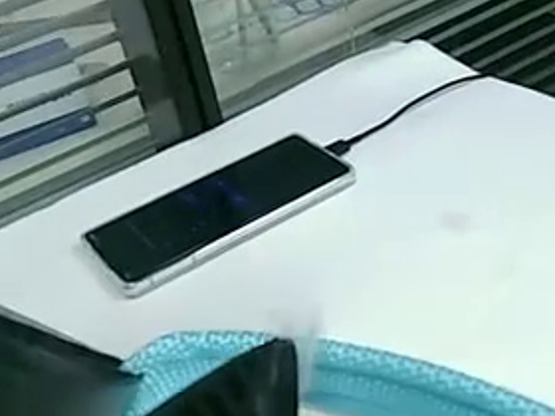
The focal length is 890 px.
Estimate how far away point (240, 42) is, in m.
0.777
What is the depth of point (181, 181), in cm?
63.2
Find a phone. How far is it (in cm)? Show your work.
Position in the image: (222, 210)
Endpoints: (105, 267), (334, 152)
Apparent size = √((334 − 105)² + (267 − 152)²) = 256 px
True size ≈ 17.3 cm
Distance = focal length × true size ÷ apparent size = 890 × 17.3 ÷ 256 = 60.1 cm
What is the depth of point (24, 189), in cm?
70.8
